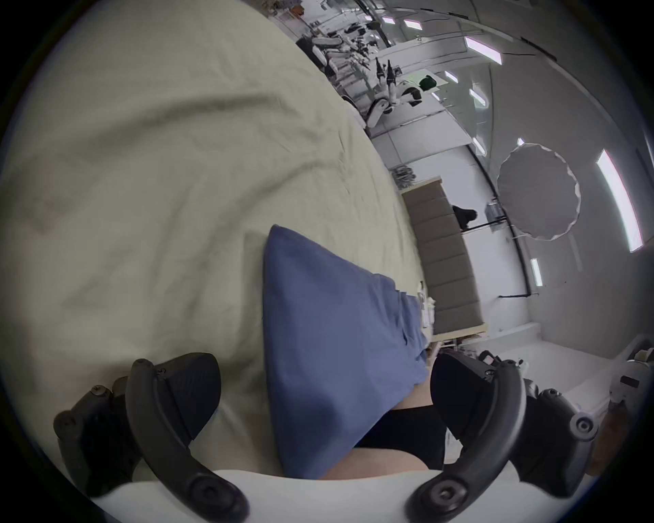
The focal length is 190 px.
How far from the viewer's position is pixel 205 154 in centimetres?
10.0

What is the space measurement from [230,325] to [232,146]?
0.131 metres

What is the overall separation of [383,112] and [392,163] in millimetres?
860

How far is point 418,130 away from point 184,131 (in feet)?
12.134

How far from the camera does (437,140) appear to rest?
2.325m

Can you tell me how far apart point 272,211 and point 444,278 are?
1.262 metres

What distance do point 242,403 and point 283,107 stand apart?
0.319 metres

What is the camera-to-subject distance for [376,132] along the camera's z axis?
3.063 m

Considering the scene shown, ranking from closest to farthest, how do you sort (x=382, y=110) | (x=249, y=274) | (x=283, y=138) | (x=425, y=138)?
1. (x=249, y=274)
2. (x=283, y=138)
3. (x=382, y=110)
4. (x=425, y=138)

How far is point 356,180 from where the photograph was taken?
38.9cm

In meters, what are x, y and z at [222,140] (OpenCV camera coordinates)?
(-0.080, -0.093, 0.114)

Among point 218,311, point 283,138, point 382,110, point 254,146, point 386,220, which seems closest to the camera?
point 218,311

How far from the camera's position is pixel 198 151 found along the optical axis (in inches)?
3.76

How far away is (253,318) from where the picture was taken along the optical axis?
0.109 m

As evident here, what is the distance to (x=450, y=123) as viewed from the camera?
7.296 feet

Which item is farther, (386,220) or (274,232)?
(386,220)

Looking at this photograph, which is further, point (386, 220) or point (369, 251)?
point (386, 220)

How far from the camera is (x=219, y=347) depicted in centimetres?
8.5

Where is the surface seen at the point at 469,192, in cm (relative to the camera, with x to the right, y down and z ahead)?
(562.5, -276.7, 595.7)

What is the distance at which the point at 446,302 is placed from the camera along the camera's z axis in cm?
106.4

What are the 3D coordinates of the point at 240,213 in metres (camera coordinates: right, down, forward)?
(-0.059, -0.033, 0.120)

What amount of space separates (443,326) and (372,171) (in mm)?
1019
